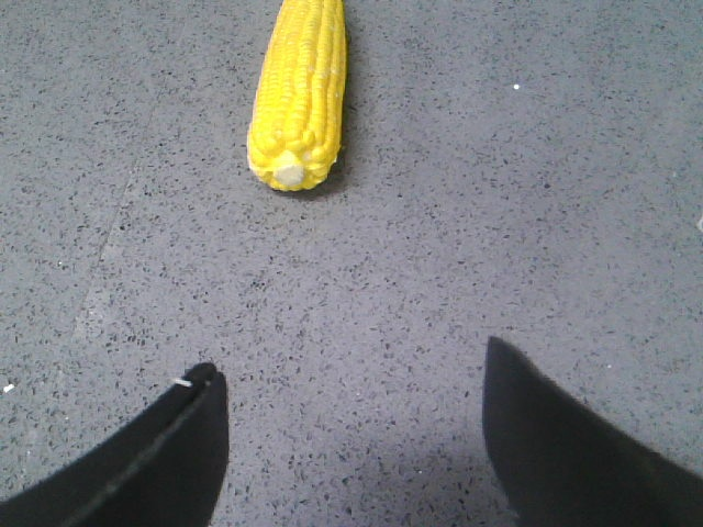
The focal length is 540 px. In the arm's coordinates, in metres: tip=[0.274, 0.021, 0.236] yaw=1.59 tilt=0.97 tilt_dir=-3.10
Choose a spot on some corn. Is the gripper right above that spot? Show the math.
Corn: at (297, 120)
Spot straight below the gripper: (370, 507)
Error right in the picture ≈ -0.031 m
Error up in the picture ≈ 0.164 m
Picture right, in the arm's axes = (cos(yaw), sin(yaw)) = (cos(1.59), sin(1.59)) = (-0.019, 1.000)
Picture up, in the arm's axes = (-sin(yaw), cos(yaw)) = (-1.000, -0.019)
Move = error right * picture right + error up * picture up = -0.031 * (-0.019, 1.000) + 0.164 * (-1.000, -0.019) = (-0.163, -0.034) m
Target = tip + move = (0.274, 0.021) + (-0.163, -0.034) = (0.111, -0.013) m
Distance to move = sqrt((-0.163)^2 + (-0.034)^2) = 0.167 m
Lined up (within 0.02 m)? 0.167 >= 0.02, so no
